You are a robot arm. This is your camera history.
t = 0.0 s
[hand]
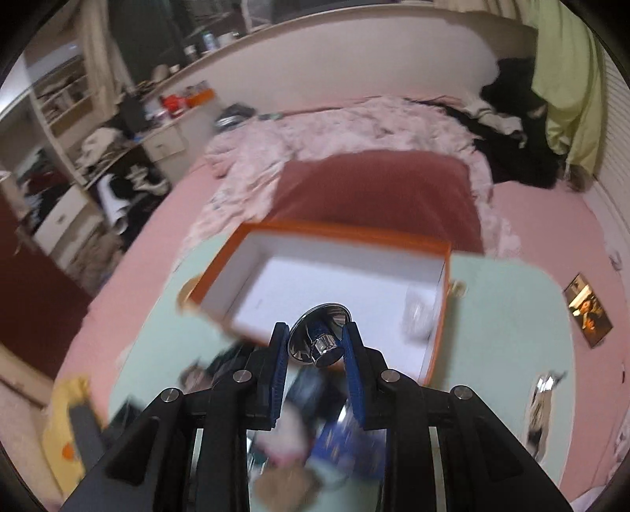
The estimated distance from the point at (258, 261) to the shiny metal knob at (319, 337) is 0.22 metres.
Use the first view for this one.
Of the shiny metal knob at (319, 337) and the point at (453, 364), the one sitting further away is the point at (453, 364).
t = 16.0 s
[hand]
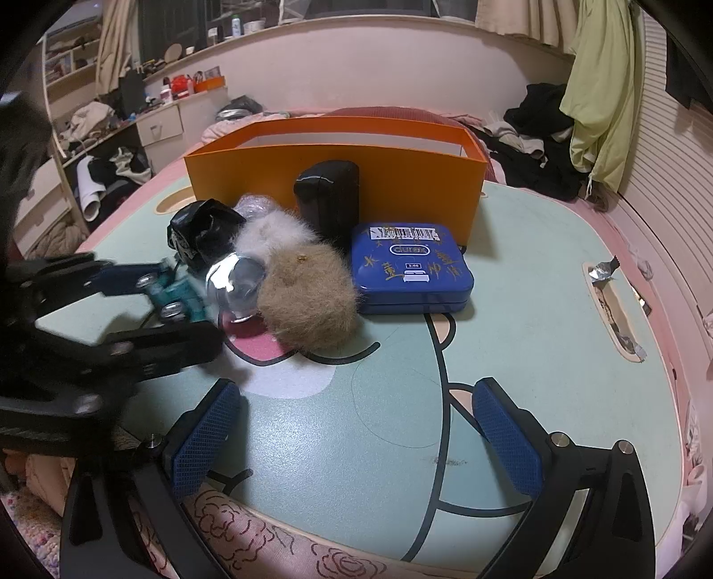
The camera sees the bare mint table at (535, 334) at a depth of 0.14 metres.
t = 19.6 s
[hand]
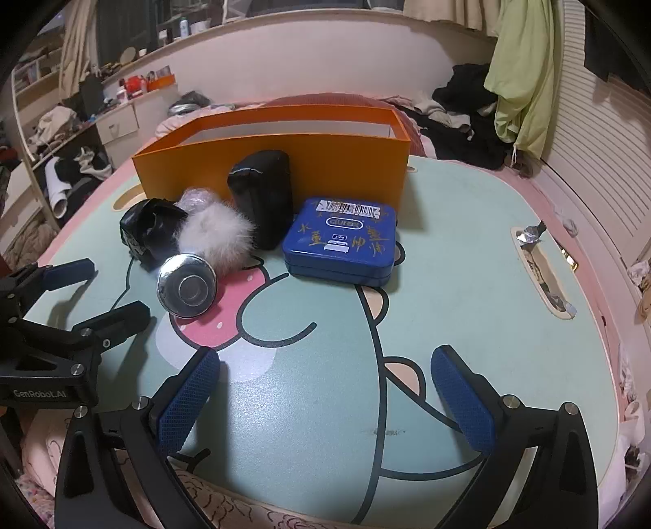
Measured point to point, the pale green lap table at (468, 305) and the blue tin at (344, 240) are 0.09 metres apart.
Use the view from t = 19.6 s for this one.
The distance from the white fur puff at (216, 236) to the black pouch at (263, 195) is 0.04 metres.
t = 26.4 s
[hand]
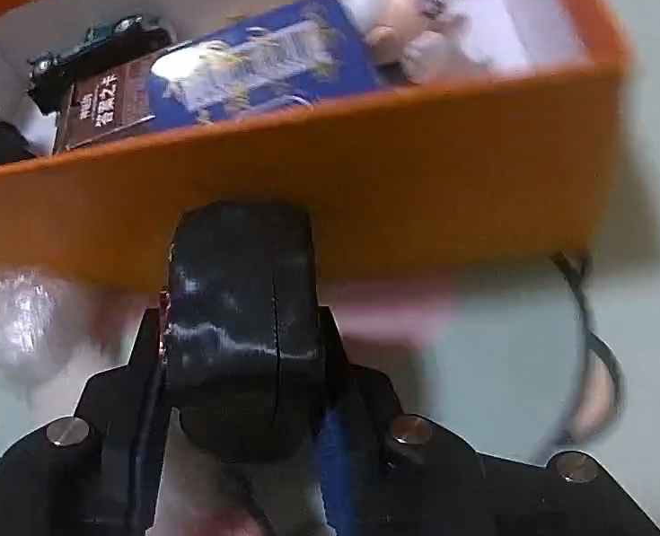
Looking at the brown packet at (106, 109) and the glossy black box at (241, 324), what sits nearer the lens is the glossy black box.
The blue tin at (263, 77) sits 0.15 metres from the camera.
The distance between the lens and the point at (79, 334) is 0.14 metres.
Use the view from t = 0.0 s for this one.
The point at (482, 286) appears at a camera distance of 0.23 metres.
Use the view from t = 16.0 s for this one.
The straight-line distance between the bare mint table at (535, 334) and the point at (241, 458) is 0.16 metres.
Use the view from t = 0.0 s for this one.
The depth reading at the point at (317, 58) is 0.90 metres.
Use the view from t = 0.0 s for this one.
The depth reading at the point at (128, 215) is 1.26 metres.
